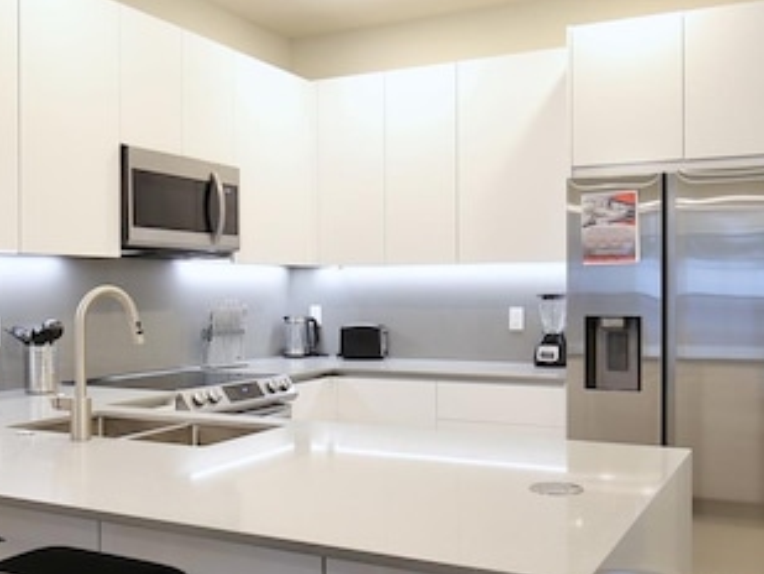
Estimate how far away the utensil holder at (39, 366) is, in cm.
338.9
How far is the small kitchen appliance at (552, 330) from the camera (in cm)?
452.7
